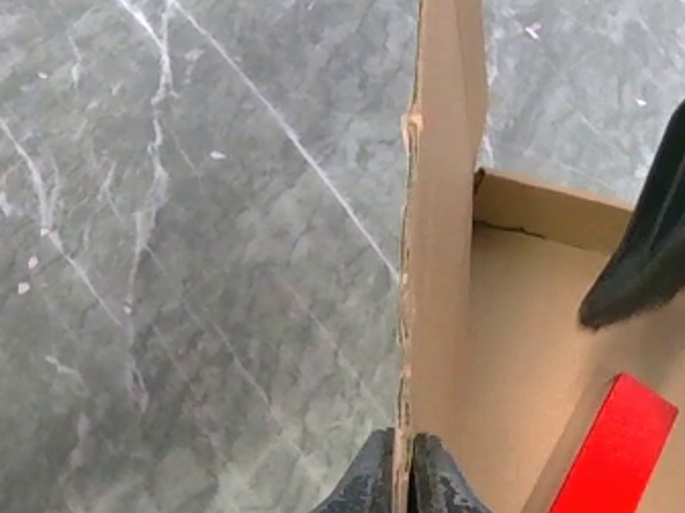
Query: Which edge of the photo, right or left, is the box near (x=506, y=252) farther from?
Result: Left
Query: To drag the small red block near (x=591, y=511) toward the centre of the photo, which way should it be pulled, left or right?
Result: Left
